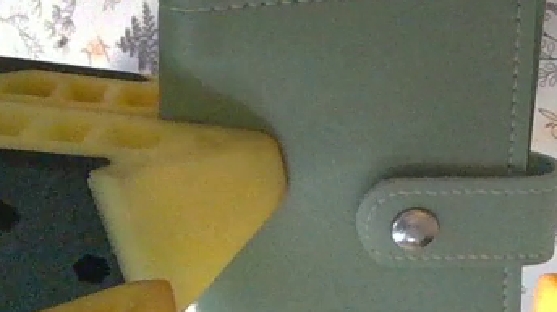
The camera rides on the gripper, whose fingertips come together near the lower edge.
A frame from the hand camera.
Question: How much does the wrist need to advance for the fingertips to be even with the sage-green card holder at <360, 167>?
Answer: 4.1cm

